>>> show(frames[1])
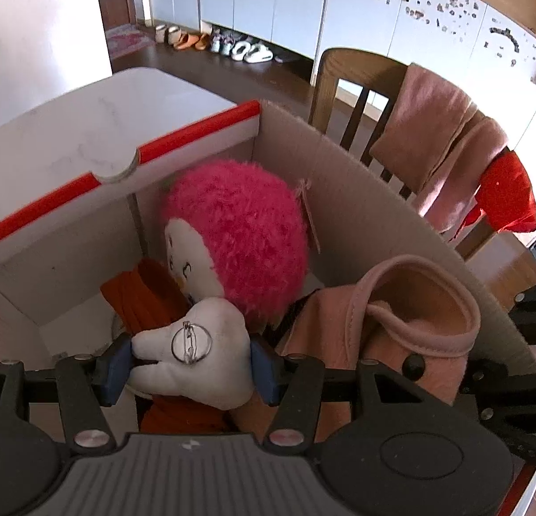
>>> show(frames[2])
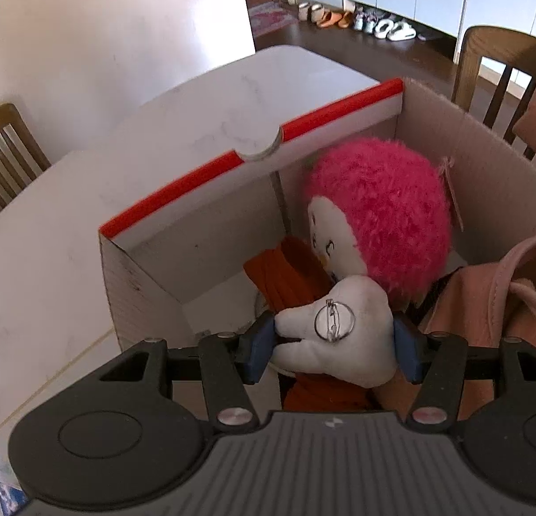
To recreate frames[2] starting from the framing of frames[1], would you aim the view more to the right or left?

left

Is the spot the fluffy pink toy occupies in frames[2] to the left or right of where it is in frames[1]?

right

